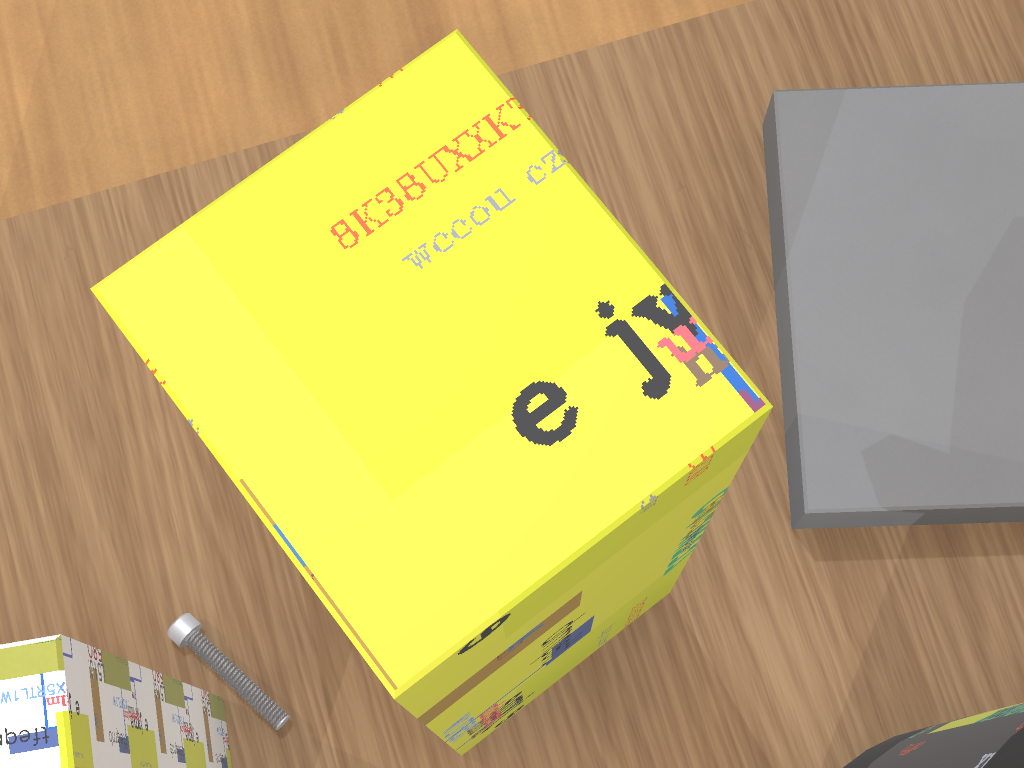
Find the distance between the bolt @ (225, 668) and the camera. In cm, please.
42.0

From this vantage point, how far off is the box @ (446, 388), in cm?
23.8

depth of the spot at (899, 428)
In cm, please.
41.4

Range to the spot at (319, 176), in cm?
24.6

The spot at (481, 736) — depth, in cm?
40.8

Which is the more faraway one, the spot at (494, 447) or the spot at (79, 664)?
spot at (79, 664)

